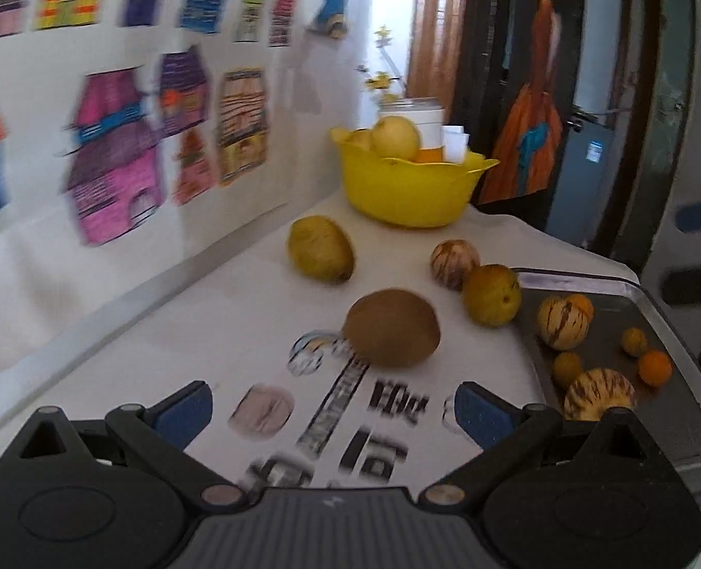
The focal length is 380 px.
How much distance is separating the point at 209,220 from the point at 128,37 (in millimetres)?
167

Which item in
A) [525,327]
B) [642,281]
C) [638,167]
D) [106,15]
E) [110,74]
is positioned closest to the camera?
[106,15]

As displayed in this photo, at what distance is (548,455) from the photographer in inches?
3.07

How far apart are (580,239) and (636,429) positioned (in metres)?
2.058

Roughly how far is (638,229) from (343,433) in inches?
95.22

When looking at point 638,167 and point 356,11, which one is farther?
point 638,167

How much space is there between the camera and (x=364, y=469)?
186mm

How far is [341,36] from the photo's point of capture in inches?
16.65

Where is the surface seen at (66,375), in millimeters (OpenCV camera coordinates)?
(-188, 60, 196)

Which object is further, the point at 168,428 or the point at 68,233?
the point at 68,233

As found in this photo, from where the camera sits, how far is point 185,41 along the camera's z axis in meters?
0.209

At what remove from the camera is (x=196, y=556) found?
1.55 inches

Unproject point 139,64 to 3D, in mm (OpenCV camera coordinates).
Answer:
(-131, -141, 183)

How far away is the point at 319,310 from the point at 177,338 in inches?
4.51

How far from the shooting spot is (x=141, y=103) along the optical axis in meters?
0.199

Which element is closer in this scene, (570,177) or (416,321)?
(416,321)

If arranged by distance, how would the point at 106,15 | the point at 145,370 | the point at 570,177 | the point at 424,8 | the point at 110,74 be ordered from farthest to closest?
the point at 570,177
the point at 424,8
the point at 145,370
the point at 110,74
the point at 106,15

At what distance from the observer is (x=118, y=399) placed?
19.4 centimetres

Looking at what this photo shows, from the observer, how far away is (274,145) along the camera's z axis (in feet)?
1.201

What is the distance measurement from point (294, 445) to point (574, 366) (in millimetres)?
206

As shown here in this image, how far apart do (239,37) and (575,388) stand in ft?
1.204

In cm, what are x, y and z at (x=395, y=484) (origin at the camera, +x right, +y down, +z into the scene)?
(2.4, 10.5, 18.0)

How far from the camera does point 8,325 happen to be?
0.141m
